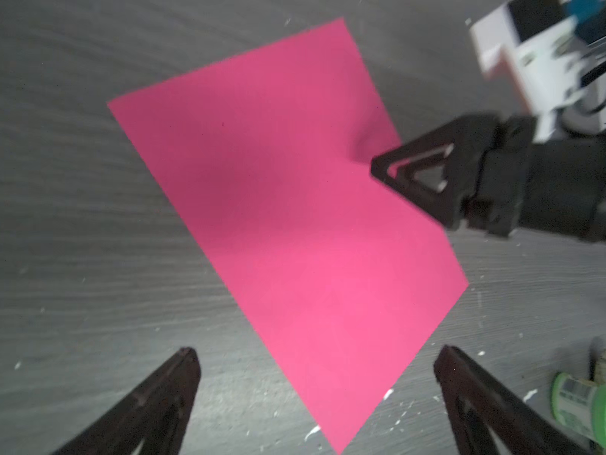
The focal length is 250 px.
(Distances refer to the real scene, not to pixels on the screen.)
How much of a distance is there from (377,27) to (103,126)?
0.26 m

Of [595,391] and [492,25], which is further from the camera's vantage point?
[595,391]

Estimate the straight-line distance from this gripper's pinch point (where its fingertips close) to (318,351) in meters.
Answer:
0.12

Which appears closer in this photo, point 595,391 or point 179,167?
point 179,167

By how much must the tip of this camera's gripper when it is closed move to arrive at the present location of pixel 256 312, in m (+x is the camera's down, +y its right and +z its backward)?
(0.011, -0.038, -0.097)

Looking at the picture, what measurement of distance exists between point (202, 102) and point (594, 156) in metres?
0.24

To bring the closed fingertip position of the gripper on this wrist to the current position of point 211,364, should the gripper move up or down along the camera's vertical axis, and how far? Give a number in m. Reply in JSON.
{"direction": "down", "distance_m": 0.040}

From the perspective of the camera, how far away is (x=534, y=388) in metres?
0.33

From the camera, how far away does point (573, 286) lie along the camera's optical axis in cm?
38.5

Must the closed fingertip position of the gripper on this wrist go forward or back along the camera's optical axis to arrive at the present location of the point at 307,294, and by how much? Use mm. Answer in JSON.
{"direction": "forward", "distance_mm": 114}

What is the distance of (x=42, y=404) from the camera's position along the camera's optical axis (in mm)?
146

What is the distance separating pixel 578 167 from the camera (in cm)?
12.8

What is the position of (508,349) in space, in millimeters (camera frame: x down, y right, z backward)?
(141, 256, -310)

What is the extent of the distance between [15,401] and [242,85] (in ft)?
0.73

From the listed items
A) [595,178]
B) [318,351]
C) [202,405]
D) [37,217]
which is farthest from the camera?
[318,351]

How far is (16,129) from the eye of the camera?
5.73 inches

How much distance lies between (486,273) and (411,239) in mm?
128

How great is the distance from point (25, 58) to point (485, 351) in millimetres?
459

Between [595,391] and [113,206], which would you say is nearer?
[113,206]

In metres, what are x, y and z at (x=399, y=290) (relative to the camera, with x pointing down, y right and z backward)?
(0.058, 0.095, -0.248)

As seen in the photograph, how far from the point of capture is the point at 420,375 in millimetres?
253

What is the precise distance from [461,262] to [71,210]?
1.141 ft

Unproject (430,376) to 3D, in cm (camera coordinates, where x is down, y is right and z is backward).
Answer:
(14.2, 13.1, -25.8)

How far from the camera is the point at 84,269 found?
0.15 metres

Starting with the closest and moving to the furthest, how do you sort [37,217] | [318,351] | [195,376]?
1. [195,376]
2. [37,217]
3. [318,351]

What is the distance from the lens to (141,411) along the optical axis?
0.230 ft

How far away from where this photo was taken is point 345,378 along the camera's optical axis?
220mm
